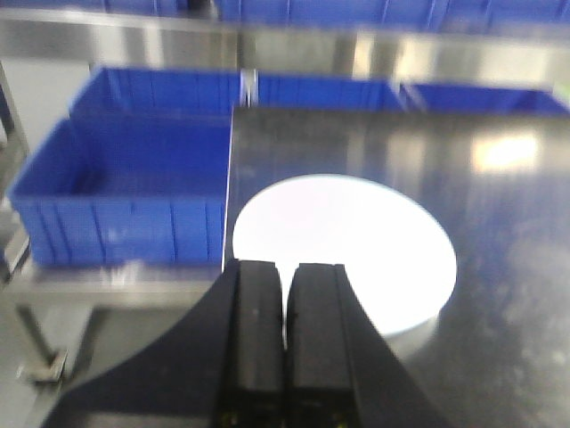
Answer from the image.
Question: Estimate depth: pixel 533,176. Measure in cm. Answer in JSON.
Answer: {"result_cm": 51.7}

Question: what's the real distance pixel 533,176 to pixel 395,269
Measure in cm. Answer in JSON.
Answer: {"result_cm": 25.7}

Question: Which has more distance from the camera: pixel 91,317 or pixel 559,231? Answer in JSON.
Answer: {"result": "pixel 91,317"}

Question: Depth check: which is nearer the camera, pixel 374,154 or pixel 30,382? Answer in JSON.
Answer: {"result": "pixel 374,154"}

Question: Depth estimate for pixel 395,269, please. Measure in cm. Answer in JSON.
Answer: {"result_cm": 37.9}

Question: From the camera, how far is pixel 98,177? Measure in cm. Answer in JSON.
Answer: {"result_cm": 117.6}

